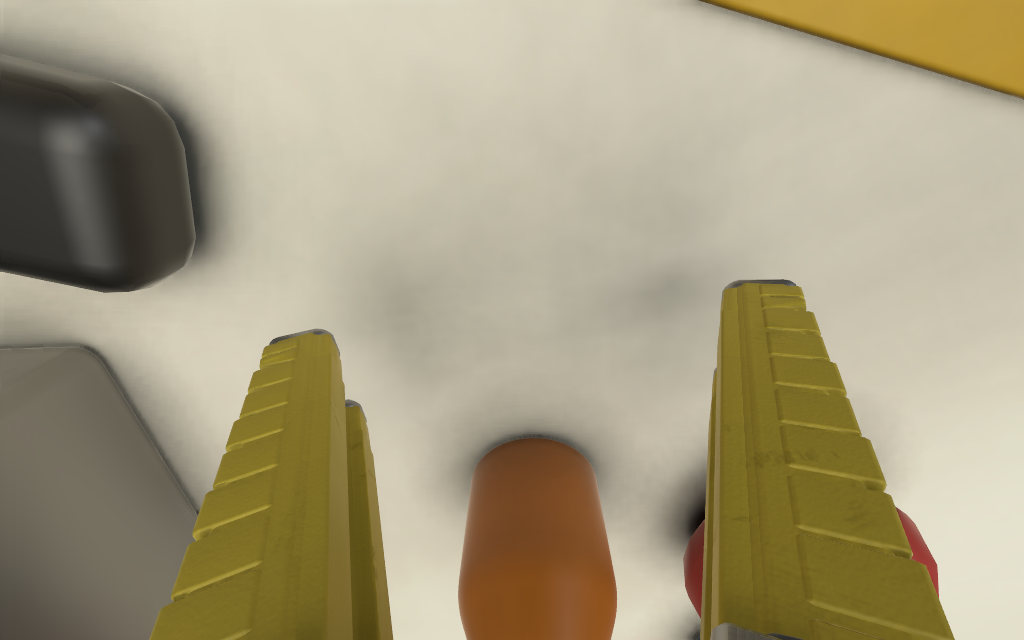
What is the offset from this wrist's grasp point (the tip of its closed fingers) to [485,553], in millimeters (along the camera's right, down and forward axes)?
(-16, 83, 31)

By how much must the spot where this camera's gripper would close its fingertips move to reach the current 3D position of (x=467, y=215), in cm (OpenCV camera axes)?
(-2.3, -5.6, 2.6)

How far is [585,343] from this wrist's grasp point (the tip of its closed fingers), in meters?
0.061

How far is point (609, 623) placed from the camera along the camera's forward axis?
0.169 meters

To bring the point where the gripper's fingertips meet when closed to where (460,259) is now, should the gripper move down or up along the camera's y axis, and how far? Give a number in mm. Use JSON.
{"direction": "up", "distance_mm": 39}

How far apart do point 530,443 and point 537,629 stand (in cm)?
8.2

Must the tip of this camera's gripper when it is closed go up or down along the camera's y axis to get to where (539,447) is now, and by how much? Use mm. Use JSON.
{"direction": "down", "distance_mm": 51}

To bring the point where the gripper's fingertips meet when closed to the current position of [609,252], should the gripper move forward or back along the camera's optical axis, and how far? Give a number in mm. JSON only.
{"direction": "forward", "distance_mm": 32}

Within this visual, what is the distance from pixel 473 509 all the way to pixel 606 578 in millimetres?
67

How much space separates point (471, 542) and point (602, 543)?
0.058 m

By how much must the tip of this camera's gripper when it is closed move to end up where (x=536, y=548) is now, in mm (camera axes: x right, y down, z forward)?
(5, 78, 25)

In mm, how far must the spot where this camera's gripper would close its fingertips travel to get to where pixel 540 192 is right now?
67

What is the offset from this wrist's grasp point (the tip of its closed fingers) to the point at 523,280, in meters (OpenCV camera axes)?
(0.000, -0.031, 0.039)

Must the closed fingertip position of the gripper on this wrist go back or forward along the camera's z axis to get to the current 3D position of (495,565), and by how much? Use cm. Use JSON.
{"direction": "forward", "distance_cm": 2.5}

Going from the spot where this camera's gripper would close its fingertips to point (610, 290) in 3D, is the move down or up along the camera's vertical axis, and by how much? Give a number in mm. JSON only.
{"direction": "up", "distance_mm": 27}

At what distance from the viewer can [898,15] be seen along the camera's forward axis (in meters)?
0.134

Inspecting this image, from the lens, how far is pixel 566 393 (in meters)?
0.215

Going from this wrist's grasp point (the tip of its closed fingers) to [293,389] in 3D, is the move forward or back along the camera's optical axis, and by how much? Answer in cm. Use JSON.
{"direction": "back", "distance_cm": 3.7}

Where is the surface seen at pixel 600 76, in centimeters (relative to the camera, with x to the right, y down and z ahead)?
(3.1, -8.4, 14.7)

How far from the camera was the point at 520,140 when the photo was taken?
0.158 m
